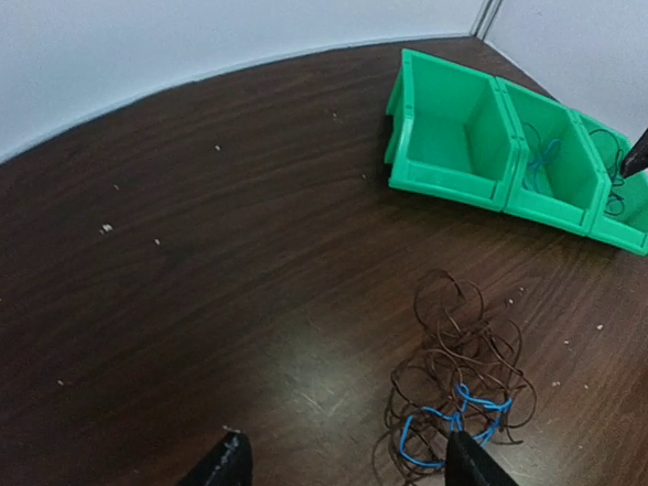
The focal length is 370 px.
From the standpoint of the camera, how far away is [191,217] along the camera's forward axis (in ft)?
1.04

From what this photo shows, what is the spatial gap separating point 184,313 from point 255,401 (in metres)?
0.09

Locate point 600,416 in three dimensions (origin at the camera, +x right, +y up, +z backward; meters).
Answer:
(0.265, -0.165, -0.260)

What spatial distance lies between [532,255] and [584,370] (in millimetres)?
135

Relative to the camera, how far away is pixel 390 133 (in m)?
0.42

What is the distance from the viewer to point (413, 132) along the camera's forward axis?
0.42 meters

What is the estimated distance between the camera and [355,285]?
305 millimetres

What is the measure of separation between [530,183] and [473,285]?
7.53 inches

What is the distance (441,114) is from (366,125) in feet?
0.34

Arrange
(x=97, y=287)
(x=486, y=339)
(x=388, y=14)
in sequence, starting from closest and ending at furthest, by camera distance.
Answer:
(x=97, y=287)
(x=486, y=339)
(x=388, y=14)

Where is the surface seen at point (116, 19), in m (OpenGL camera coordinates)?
(-0.239, 0.255, -0.327)

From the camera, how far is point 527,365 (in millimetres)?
283

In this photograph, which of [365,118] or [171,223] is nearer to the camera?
[171,223]

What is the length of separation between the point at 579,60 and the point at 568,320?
546 millimetres

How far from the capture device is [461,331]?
0.29 meters

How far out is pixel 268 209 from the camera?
33.3 centimetres

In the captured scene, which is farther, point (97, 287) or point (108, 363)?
point (97, 287)

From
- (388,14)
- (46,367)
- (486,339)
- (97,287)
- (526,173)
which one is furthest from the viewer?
(388,14)

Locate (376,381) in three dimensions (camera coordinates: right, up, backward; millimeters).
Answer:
(39, -104, -263)

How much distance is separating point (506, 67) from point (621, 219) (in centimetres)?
37.5

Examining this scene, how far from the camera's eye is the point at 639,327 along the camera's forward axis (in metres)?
0.32

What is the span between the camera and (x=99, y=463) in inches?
7.77

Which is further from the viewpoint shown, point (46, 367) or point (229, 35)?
point (229, 35)
